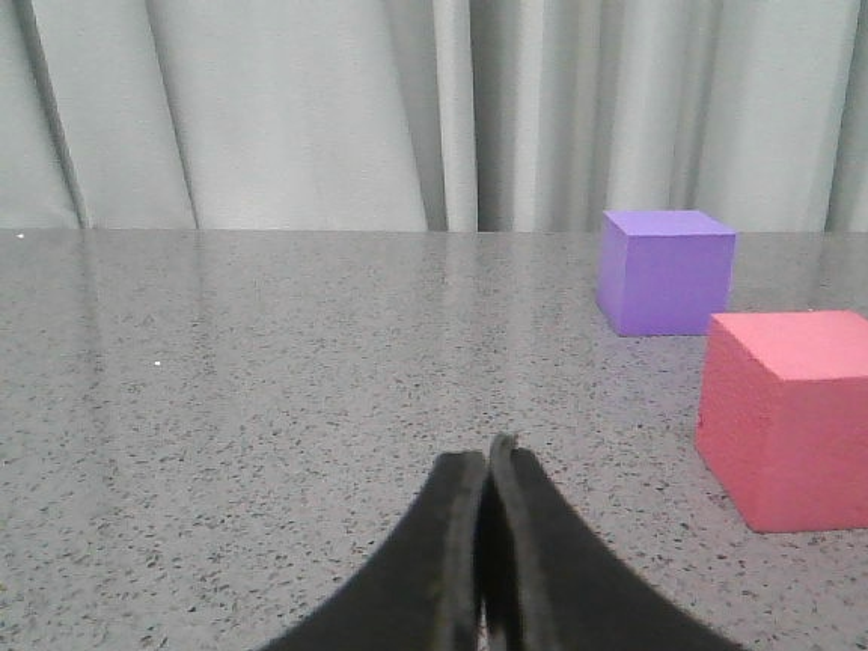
the purple cube at (663, 270) est. width	0.079m
farther item, the purple cube at (663, 270) vs the pink-red cube at (817, 418)	the purple cube
